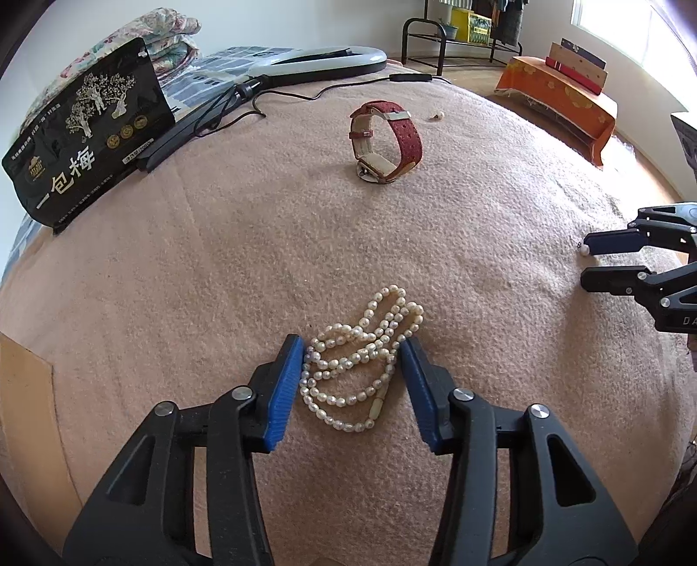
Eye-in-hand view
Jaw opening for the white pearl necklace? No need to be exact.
4 cm
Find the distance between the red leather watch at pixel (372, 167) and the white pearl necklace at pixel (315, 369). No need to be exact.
14 cm
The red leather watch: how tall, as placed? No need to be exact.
5 cm
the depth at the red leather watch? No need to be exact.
18 cm
